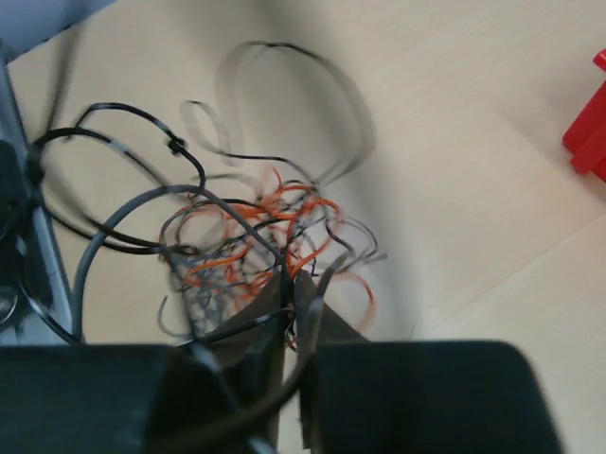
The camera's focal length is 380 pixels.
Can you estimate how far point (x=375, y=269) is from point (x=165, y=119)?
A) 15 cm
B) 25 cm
B
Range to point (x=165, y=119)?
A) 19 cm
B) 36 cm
B
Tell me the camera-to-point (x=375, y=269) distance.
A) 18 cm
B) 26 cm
B
